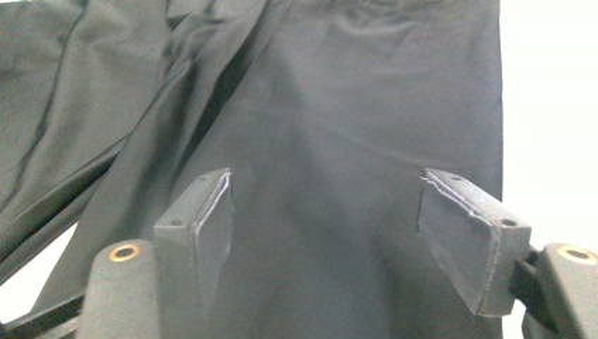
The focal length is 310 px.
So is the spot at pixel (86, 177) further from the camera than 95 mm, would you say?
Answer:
Yes
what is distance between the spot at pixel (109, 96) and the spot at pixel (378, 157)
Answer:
Roughly 178 mm
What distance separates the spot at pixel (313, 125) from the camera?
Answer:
Roughly 180 mm
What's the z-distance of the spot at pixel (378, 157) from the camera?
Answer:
Roughly 167 mm
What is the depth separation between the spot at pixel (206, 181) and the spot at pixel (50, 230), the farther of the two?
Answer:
Roughly 56 mm
